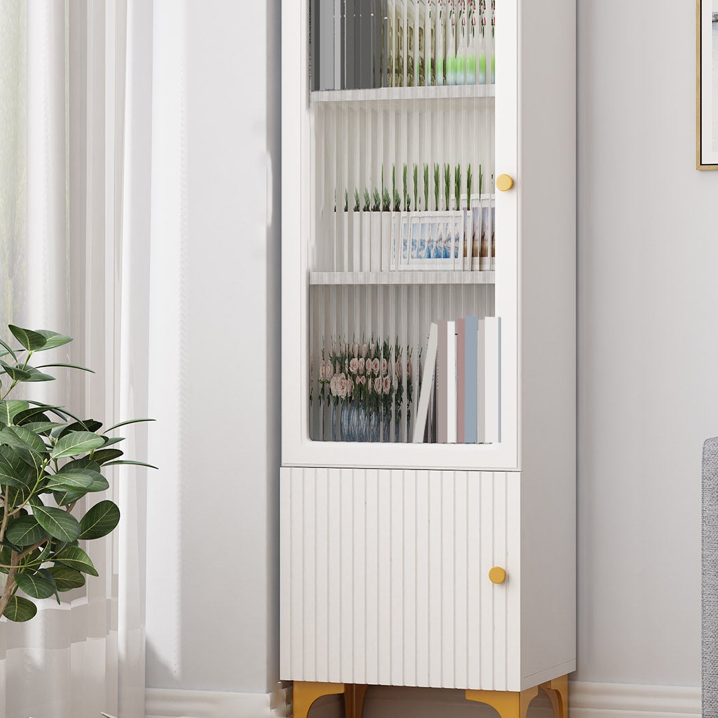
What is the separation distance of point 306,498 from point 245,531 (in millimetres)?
171

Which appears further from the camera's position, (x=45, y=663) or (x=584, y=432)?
(x=584, y=432)

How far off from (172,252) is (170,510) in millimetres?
605

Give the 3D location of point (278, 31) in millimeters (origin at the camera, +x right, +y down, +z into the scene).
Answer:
(-187, -761, 5993)

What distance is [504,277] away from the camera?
570 cm

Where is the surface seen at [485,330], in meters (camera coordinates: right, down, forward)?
(0.28, -0.06, 5.74)

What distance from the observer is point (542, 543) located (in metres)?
5.84

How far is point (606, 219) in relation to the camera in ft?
20.4

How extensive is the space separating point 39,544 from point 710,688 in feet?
4.38

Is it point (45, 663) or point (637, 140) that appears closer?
point (45, 663)

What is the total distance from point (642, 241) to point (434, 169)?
625mm

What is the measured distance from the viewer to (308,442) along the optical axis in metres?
5.86

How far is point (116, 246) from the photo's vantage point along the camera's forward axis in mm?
5697

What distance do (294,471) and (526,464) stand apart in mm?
544

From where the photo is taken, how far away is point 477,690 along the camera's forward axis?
5694 mm

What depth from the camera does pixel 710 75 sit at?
6085 mm

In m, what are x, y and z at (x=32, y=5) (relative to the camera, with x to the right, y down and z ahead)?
(-0.66, -0.72, 5.25)

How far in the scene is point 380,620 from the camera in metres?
5.76

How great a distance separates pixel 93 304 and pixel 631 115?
4.84 ft

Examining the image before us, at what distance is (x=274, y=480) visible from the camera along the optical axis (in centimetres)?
593
